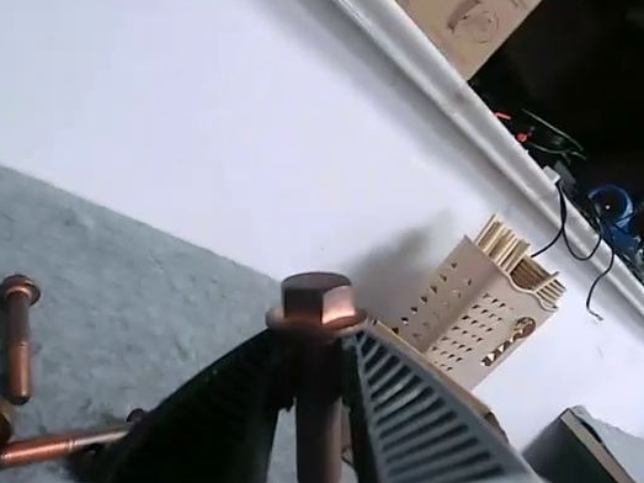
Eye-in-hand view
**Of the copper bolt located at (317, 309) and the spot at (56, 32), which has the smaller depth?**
copper bolt located at (317, 309)

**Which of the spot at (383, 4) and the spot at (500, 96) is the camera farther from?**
spot at (500, 96)

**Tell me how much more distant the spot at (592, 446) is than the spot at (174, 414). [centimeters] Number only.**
97.1

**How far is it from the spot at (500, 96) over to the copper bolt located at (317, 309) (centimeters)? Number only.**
59.1

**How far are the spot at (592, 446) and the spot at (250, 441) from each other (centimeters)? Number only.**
117.4

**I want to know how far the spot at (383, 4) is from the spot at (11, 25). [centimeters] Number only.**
25.6

